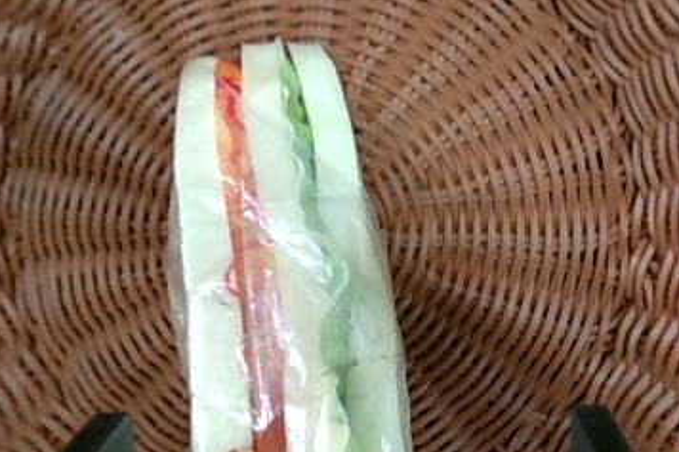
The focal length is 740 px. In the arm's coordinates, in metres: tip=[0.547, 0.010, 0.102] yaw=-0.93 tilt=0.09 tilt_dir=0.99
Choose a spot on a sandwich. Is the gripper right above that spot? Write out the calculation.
Sandwich: at (285, 328)
Spot straight below the gripper: (349, 377)
Gap right in the image ≈ -0.016 m
Gap up in the image ≈ 0.011 m
Image right, in the arm's axes = (cos(yaw), sin(yaw)) = (cos(-0.93), sin(-0.93)) = (0.598, -0.802)
Image up, in the arm's axes = (-sin(yaw), cos(yaw)) = (0.802, 0.598)
Move = gap right · image right + gap up · image up = -0.016 · (0.598, -0.802) + 0.011 · (0.802, 0.598) = (-0.001, 0.019) m
Target = tip + move = (0.547, 0.010) + (-0.001, 0.019) = (0.546, 0.029) m
Length of the move = √((-0.001)² + 0.019²) = 0.019 m
Lined up (within 0.02 m)? 0.019 < 0.02, so yes
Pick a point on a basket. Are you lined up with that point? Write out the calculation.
Basket: at (588, 21)
Spot straight below the gripper: (349, 377)
Gap right in the image ≈ 0.072 m
Gap up in the image ≈ 0.086 m
Image right, in the arm's axes = (cos(yaw), sin(yaw)) = (cos(-0.93), sin(-0.93)) = (0.598, -0.802)
Image up, in the arm's axes = (-sin(yaw), cos(yaw)) = (0.802, 0.598)
Move = gap right · image right + gap up · image up = 0.072 · (0.598, -0.802) + 0.086 · (0.802, 0.598) = (0.112, -0.006) m
Target = tip + move = (0.547, 0.010) + (0.112, -0.006) = (0.659, 0.004) m
Length of the move = √(0.112² + (-0.006)²) = 0.112 m
Lined up (within 0.02 m)? 0.112 ≥ 0.02, so no
